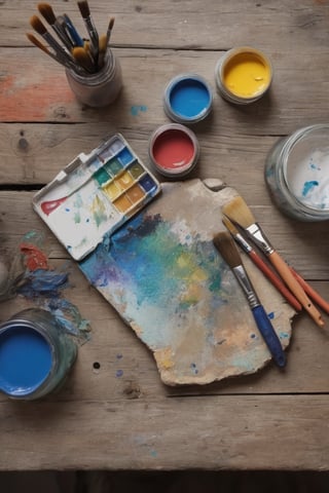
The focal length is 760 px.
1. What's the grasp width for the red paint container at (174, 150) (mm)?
53 mm
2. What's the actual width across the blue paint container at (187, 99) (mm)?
53 mm
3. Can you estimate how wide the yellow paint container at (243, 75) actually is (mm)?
58 mm
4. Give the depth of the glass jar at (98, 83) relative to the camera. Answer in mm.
751 mm
